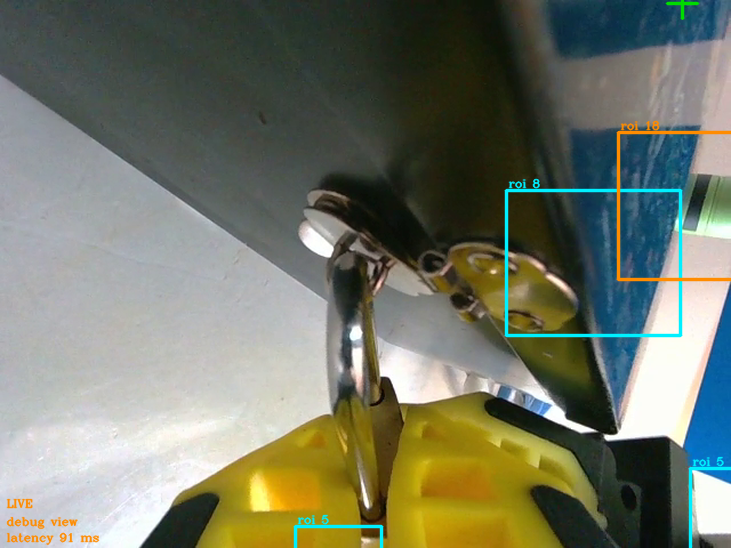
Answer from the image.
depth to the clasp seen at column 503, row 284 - 0.061m
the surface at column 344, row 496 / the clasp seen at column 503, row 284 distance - 0.037m
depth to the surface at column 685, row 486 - 0.125m
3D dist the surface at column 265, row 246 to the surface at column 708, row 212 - 0.393m
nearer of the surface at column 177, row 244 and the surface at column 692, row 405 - the surface at column 177, row 244
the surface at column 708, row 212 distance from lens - 0.356m
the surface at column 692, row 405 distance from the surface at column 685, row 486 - 0.528m
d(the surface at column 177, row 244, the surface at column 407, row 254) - 0.059m
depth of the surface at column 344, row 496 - 0.062m
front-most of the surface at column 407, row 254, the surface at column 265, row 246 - the surface at column 407, row 254
